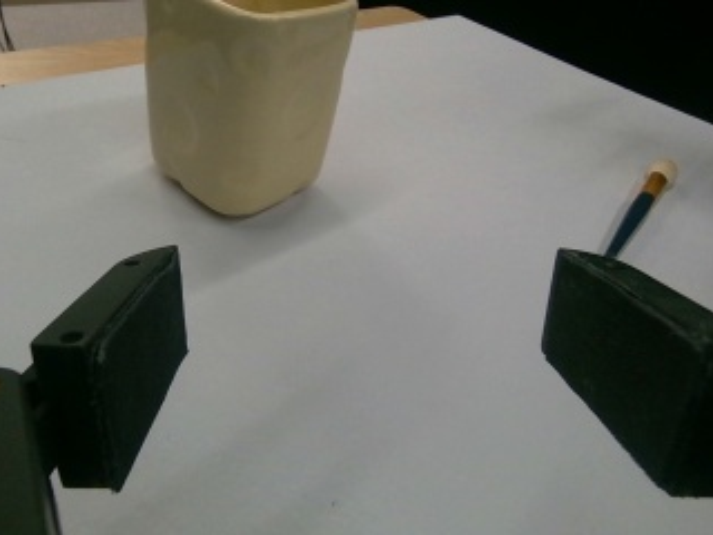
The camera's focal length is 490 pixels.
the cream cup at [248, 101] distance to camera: 21.3 centimeters.
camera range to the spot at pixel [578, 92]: 55.4 centimeters.
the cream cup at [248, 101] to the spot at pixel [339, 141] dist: 15.4 centimeters.
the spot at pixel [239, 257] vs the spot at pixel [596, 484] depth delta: 4.3 centimeters.
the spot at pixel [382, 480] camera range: 18.2 centimeters.
